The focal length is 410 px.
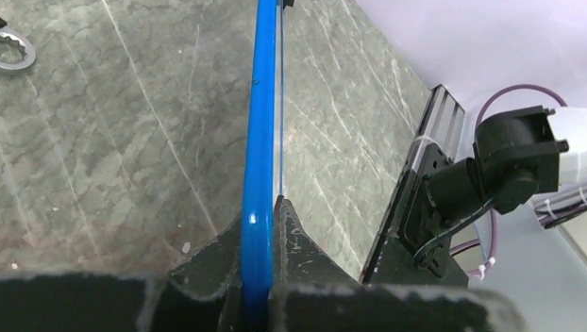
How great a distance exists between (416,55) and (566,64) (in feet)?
0.72

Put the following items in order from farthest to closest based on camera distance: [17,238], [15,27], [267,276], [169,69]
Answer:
1. [169,69]
2. [15,27]
3. [17,238]
4. [267,276]

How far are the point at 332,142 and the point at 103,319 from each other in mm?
404

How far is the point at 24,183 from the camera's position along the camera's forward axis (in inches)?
8.84

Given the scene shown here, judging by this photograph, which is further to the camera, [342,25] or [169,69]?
[342,25]

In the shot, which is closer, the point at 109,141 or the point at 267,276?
the point at 267,276

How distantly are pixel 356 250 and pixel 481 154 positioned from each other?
16.9 cm

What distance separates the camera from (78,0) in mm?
302

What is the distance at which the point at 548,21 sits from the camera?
0.59m

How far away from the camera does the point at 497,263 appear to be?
0.55 m

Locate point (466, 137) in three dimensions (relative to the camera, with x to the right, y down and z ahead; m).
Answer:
(0.287, -0.048, 0.676)

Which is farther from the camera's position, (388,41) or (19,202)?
(388,41)

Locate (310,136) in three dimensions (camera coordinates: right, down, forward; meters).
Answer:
(0.017, -0.030, 0.411)

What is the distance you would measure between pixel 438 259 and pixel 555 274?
356 millimetres

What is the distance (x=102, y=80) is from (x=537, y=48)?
2.023 ft

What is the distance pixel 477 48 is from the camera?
65.3cm

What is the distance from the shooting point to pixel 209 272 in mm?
81

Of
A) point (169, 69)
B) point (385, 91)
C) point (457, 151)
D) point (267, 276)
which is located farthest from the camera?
point (457, 151)

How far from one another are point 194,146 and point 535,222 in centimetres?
64.5

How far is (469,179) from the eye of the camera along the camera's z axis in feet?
1.45

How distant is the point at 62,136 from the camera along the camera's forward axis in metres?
0.25

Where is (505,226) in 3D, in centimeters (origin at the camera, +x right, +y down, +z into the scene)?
(32.0, 9.2, 61.7)

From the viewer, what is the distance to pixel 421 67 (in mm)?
702
